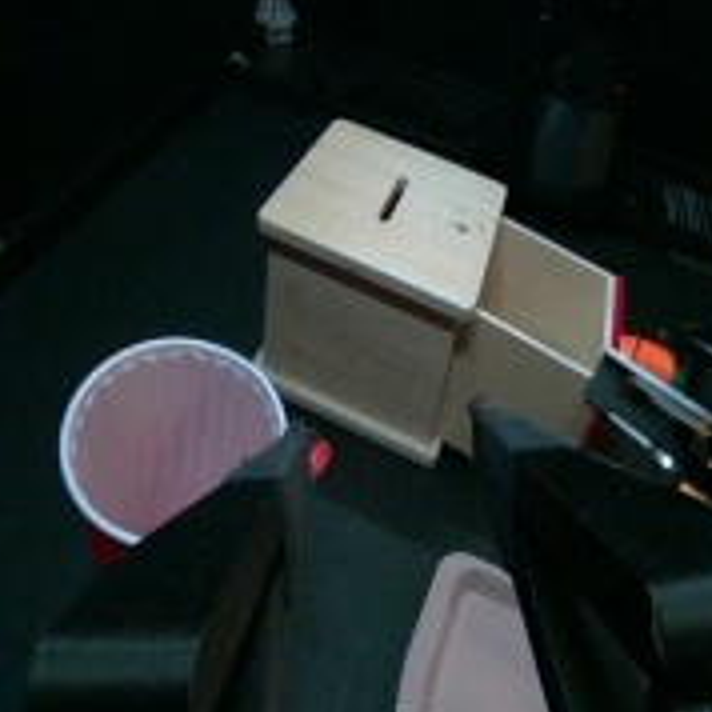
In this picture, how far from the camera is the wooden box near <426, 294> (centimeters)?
Its depth is about 40.9 cm.
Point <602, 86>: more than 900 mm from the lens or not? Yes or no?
no
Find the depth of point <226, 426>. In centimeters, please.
Looks like 33.2 cm.
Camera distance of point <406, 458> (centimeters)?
Its depth is about 47.9 cm.
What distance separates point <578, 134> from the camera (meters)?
I'd estimate 0.684 m.
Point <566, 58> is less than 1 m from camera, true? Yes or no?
yes
